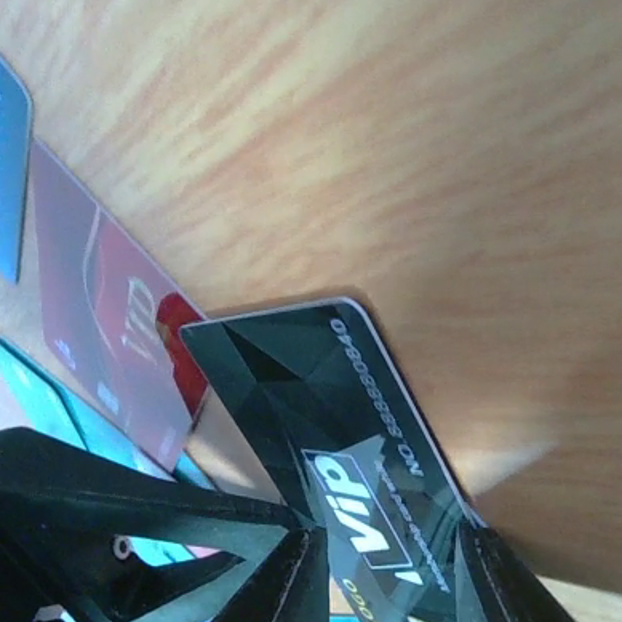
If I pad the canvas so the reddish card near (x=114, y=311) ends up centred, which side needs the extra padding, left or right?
left
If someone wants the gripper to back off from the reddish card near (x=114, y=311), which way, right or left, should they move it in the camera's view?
right
